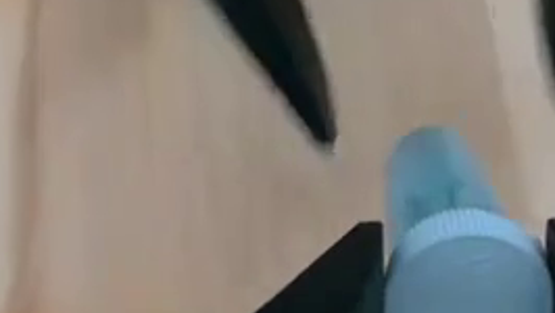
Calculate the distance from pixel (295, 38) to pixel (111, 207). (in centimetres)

approx 15.3 centimetres

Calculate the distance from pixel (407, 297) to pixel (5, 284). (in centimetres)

approx 21.1 centimetres

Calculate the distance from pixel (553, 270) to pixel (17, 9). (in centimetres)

approx 27.2 centimetres

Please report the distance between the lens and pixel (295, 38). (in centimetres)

14.3 centimetres from the camera.

